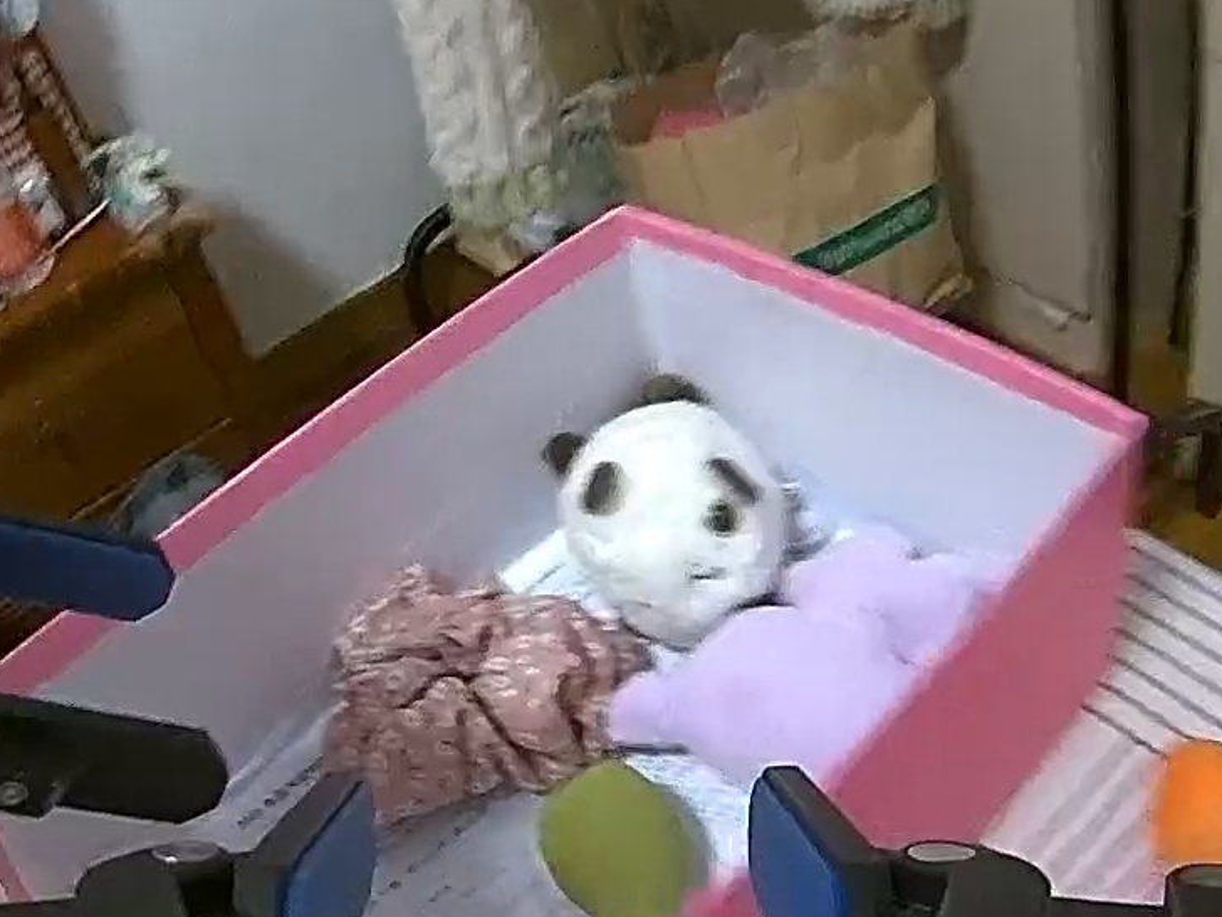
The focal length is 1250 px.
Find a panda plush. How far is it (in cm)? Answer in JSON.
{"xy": [670, 504], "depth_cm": 38.7}
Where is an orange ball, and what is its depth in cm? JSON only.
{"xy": [1221, 808], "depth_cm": 30.1}
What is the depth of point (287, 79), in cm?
152.5
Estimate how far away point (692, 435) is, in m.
0.40
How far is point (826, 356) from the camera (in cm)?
39.4
